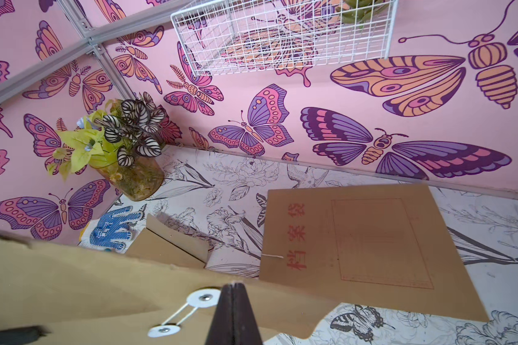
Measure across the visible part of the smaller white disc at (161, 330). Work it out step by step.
Real size ≈ 2.5 cm
Edge pixels: (147, 333), (180, 327)
Size in the image = √((180 − 147)² + (333 − 327)²) = 34 px
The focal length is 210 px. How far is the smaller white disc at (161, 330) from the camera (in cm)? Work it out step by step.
Depth = focal length × real size / size in the image = 210 × 2.5 / 34 = 15.4 cm
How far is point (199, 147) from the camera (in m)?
0.817
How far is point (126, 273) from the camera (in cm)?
10.2
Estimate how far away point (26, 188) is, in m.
0.591
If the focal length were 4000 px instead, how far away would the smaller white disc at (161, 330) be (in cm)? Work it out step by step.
Depth = focal length × real size / size in the image = 4000 × 2.5 / 34 = 294.1 cm
